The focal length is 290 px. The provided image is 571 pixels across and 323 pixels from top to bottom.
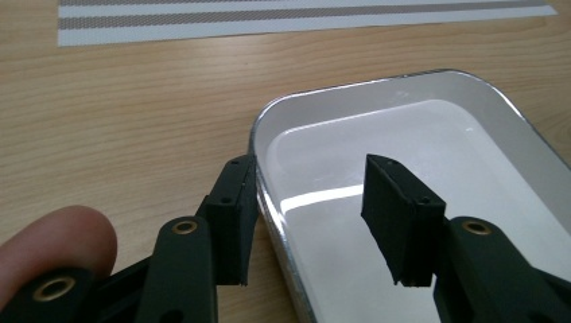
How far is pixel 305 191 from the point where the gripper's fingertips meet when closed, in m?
0.034

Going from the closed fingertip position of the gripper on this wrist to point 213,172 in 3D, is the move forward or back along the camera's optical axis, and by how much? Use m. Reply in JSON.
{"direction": "forward", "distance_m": 0.031}

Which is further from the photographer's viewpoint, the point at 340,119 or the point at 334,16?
the point at 334,16

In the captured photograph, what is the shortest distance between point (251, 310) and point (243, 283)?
0.048m

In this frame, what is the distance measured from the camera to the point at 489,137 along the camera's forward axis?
0.176m

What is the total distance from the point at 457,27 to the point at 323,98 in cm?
19.6

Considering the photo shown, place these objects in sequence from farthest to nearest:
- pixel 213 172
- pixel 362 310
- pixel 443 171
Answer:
1. pixel 443 171
2. pixel 213 172
3. pixel 362 310

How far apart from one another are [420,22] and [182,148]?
0.234 metres

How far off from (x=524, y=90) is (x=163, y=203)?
28.2cm

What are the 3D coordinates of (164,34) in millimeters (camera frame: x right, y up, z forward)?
(-76, 81, 185)

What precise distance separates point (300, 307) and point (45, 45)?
0.636ft

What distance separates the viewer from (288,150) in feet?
0.509

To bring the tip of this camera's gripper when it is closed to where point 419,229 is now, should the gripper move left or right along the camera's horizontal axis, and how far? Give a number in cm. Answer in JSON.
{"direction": "right", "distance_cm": 2.2}

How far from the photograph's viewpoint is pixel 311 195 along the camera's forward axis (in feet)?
0.474

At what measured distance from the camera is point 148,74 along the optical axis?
0.167 metres

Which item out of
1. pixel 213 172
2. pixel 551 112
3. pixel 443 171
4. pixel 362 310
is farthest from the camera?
pixel 551 112

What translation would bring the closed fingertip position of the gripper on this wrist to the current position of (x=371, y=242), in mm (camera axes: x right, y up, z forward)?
(30, -32, 25)

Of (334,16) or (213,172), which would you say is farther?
(334,16)

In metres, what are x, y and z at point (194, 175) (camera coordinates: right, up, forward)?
(-0.043, -0.007, 0.141)

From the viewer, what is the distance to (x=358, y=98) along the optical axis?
0.539ft

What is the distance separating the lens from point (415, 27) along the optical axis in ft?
0.816

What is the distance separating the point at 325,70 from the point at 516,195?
0.137 metres

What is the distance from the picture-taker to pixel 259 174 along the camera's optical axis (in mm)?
104

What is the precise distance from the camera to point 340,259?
5.18 inches

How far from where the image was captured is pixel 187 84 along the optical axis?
0.168 meters

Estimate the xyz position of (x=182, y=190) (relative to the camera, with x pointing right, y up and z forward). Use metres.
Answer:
(-0.048, -0.014, 0.136)
